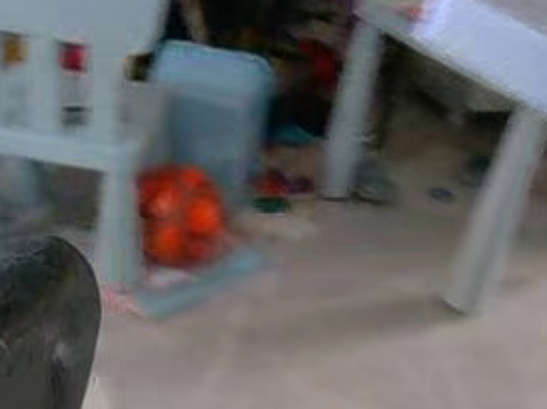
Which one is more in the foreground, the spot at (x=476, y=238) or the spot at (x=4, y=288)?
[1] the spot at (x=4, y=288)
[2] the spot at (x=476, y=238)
1
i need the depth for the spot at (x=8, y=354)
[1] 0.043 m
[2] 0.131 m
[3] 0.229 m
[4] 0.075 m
4
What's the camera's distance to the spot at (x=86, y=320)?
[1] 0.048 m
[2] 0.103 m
2
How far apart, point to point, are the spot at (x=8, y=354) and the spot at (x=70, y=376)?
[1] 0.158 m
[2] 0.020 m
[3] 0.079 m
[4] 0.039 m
2
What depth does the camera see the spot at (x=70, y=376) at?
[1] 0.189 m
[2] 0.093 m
2
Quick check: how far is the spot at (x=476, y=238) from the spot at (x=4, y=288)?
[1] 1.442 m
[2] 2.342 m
1
